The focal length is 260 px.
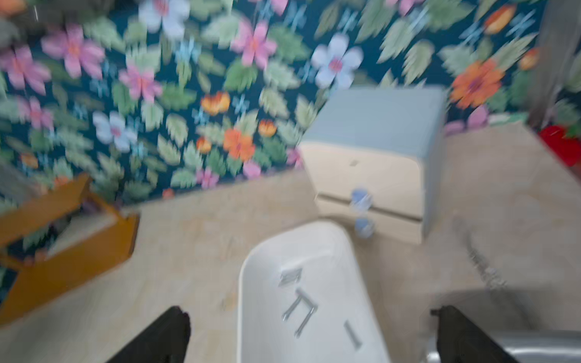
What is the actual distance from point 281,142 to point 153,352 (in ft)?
1.655

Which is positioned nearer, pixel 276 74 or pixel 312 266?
pixel 312 266

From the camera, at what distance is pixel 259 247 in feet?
1.351

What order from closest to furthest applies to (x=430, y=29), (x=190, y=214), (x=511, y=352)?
(x=511, y=352)
(x=430, y=29)
(x=190, y=214)

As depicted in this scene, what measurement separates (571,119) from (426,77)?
0.778ft

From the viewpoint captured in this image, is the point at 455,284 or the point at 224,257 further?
the point at 224,257

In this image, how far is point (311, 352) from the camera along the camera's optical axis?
1.098 feet

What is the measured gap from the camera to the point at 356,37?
0.422m

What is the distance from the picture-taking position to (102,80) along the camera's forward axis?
0.516 metres

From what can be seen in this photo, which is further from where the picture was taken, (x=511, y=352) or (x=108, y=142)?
(x=108, y=142)

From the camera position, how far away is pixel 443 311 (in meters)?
0.089

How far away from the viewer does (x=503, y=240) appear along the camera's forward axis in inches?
13.52

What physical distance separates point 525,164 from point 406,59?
25.0 cm

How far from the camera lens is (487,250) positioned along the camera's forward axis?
34.2cm

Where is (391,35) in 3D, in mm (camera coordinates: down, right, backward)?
(-224, 166, -415)

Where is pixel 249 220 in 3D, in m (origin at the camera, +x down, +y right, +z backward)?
(0.073, -0.083, -0.533)

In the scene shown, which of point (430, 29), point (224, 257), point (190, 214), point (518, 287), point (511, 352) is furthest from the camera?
point (190, 214)

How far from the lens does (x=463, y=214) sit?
1.265ft

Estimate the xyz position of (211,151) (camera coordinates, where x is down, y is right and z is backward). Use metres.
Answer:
(-0.065, -0.179, -0.600)

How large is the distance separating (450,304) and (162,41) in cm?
58.1

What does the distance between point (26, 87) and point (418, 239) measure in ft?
2.583

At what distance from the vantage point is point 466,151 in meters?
0.465

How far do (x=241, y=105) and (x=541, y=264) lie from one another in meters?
0.517
